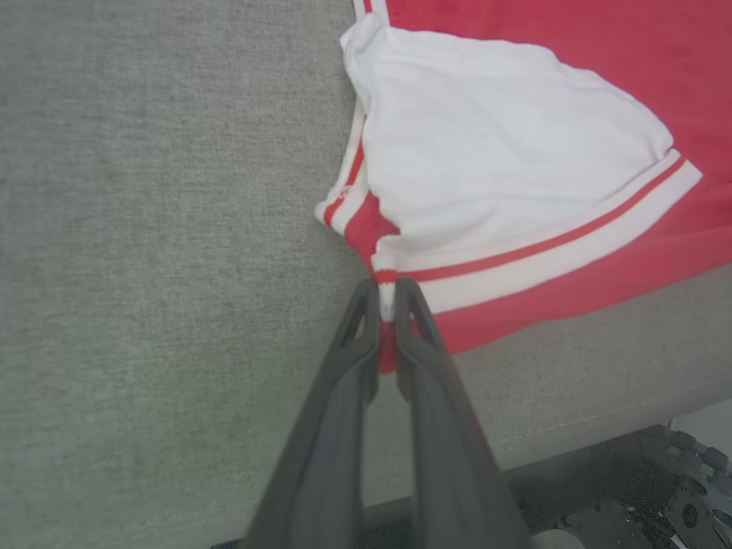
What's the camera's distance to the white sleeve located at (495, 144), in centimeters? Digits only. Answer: 14.4
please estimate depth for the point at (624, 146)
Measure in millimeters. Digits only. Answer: 155
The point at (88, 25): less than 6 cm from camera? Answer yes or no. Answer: no
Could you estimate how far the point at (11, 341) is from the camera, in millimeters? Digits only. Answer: 121
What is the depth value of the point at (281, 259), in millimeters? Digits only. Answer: 137
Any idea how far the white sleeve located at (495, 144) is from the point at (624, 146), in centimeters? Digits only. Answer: 6.6
